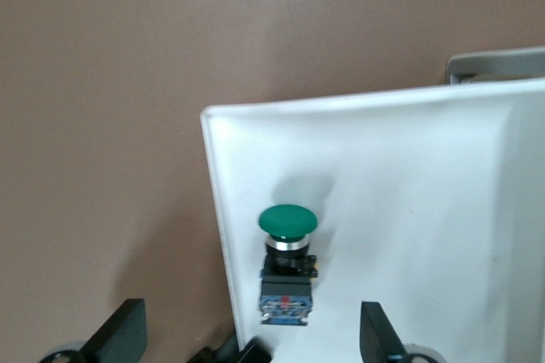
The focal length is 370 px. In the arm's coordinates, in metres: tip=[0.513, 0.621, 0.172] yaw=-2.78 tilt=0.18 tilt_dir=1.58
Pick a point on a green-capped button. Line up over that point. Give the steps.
Green-capped button: pixel (288, 222)
Going straight down, the gripper lands at: (269, 239)
Error right in the picture: about 0.011 m
Error up in the picture: about 0.010 m
Picture right, in the arm's axes = (cos(yaw), sin(yaw)) = (cos(-2.78), sin(-2.78)) = (-0.935, -0.354)
Picture up, in the arm's axes = (-sin(yaw), cos(yaw)) = (0.354, -0.935)
Move = error right * picture right + error up * picture up = 0.011 * (-0.935, -0.354) + 0.010 * (0.354, -0.935) = (-0.007, -0.013) m
New position = tip + move = (0.513, 0.621) + (-0.007, -0.013) = (0.506, 0.608) m
Distance to move = sqrt((-0.007)^2 + (-0.013)^2) = 0.015 m
Lined up to begin with (within 0.02 m)? 0.015 < 0.02, so yes
